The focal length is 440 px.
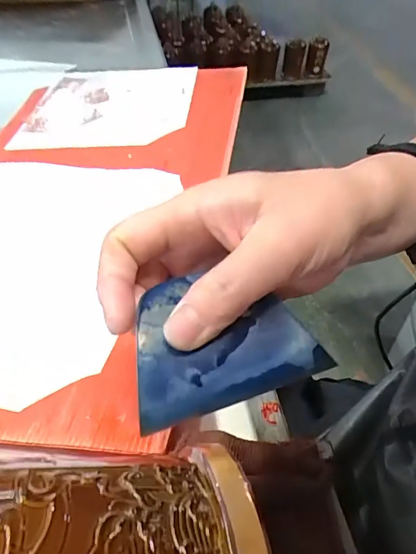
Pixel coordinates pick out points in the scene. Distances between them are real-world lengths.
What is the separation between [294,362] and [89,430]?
0.446 feet

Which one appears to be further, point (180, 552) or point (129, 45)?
point (129, 45)

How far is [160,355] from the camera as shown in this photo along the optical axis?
170 mm

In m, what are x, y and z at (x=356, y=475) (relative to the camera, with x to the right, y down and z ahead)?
(0.100, 0.135, 0.296)

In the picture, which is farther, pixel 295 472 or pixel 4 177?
pixel 4 177

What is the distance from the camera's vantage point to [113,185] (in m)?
0.44

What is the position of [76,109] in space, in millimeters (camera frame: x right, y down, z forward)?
(-159, -203, 528)

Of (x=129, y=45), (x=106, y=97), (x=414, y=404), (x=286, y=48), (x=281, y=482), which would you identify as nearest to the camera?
(x=281, y=482)

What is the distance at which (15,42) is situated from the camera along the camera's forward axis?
2.225 feet

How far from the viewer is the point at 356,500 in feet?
0.94

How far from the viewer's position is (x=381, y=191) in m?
0.22

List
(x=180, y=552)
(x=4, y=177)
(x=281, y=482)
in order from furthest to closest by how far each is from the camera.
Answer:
(x=4, y=177)
(x=281, y=482)
(x=180, y=552)

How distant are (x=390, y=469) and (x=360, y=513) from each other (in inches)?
1.94

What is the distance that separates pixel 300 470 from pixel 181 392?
84 millimetres

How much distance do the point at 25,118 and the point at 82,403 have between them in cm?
40.6

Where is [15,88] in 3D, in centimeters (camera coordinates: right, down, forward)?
(-25.7, -25.2, 58.4)

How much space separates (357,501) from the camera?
28.7 cm

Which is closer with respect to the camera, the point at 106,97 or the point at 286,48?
the point at 106,97

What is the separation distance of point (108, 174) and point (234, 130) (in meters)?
0.14

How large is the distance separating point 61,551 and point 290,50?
2.56 meters

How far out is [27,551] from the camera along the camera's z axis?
0.357 ft

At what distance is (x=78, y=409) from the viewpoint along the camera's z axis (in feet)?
0.85

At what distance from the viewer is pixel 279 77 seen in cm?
226.3
